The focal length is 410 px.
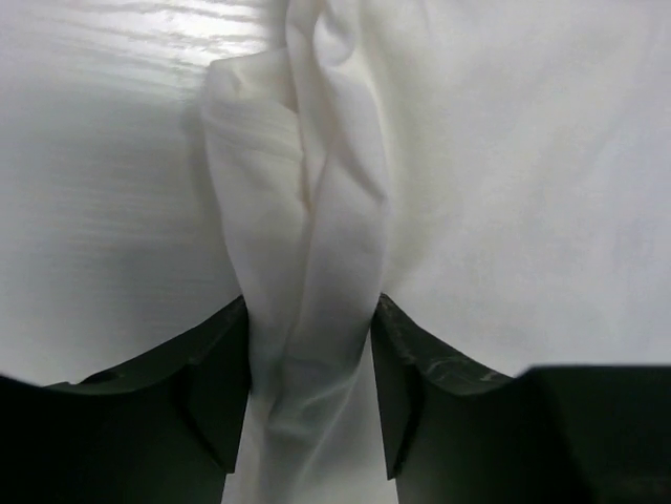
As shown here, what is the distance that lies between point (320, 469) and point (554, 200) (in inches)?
5.76

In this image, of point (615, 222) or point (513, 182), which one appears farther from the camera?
point (615, 222)

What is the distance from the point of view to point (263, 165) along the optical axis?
12.1 cm

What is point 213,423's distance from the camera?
0.096 m

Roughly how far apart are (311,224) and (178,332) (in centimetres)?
6.4

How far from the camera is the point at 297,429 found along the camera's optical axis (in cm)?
14.1

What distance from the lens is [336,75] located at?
0.117m

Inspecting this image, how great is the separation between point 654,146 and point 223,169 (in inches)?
7.22

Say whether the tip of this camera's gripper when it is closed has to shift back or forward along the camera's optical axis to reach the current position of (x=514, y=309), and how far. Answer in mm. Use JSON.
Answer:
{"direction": "forward", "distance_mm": 37}

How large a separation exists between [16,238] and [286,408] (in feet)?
0.323

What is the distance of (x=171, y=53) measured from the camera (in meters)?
0.117

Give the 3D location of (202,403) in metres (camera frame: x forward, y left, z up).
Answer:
(0.088, 0.027, -0.032)

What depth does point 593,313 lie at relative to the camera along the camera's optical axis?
202mm

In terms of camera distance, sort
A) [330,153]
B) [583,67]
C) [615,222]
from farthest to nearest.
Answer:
[615,222]
[583,67]
[330,153]

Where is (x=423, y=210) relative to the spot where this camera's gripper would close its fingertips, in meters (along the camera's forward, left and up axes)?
(0.006, -0.041, 0.034)

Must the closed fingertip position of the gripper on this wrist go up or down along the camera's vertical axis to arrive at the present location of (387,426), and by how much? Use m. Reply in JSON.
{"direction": "down", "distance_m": 0.027}

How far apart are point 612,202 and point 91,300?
0.700ft

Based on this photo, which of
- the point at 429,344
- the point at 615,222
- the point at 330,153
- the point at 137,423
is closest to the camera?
the point at 137,423

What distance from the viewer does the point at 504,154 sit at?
0.518 feet

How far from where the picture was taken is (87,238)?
12.7 centimetres

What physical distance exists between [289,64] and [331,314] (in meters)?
0.075

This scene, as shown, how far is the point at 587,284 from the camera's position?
0.194m

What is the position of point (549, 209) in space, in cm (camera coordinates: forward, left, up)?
(17.3, -9.4, 2.0)

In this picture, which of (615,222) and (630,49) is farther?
(615,222)

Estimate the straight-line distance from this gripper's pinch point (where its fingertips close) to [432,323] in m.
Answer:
0.057

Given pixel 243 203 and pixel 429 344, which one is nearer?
pixel 429 344

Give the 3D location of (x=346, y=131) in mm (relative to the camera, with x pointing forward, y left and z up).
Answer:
(119, -5, 36)
